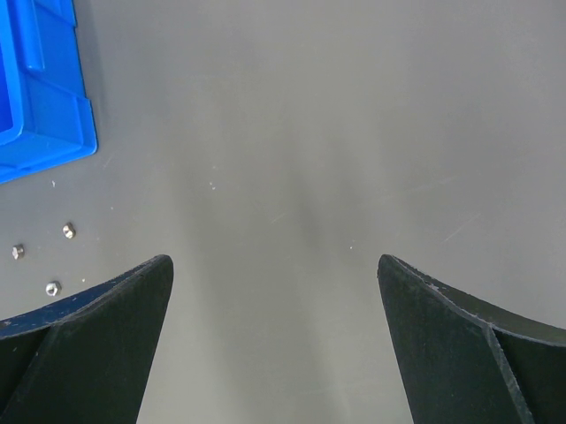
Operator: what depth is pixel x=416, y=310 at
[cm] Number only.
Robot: 10.7
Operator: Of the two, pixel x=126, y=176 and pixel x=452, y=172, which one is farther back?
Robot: pixel x=126, y=176
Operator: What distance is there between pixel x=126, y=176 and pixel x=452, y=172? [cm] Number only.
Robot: 29.0
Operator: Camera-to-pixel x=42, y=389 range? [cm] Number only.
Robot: 7.0
